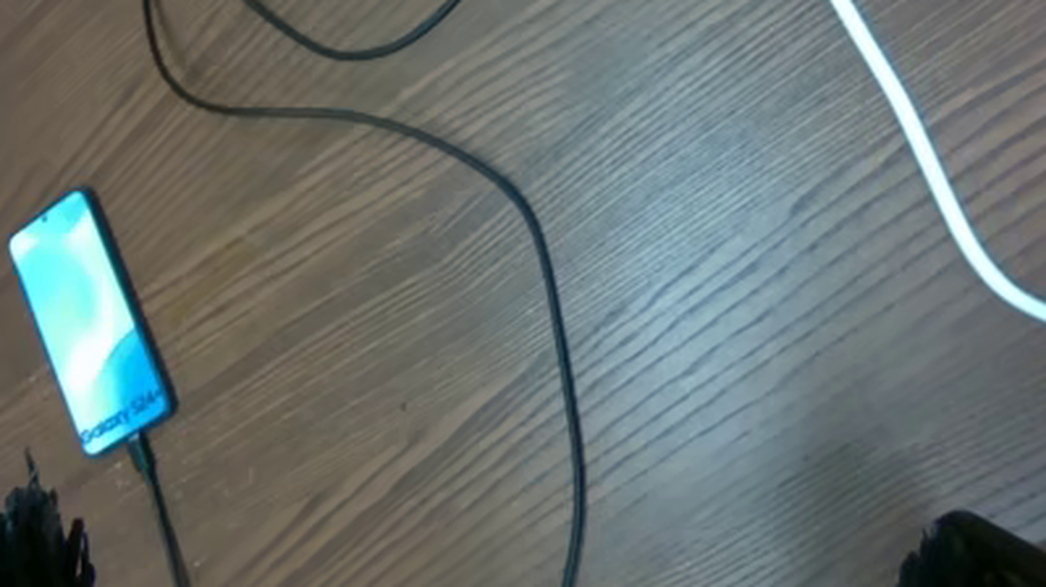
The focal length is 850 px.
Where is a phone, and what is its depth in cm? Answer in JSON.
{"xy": [87, 318], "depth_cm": 53.0}
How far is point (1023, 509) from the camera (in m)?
0.363
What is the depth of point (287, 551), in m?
0.483
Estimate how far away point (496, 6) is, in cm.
45.6
